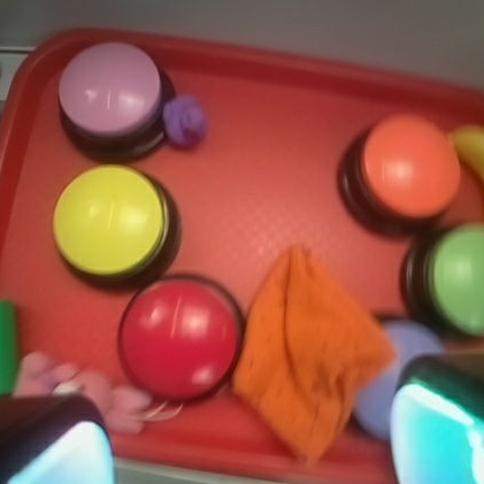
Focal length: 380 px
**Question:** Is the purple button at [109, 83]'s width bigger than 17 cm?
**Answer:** No

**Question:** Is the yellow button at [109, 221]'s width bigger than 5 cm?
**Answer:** Yes

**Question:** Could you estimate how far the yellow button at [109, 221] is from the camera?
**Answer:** 23.9 cm

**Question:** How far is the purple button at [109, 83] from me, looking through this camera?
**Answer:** 25.2 cm

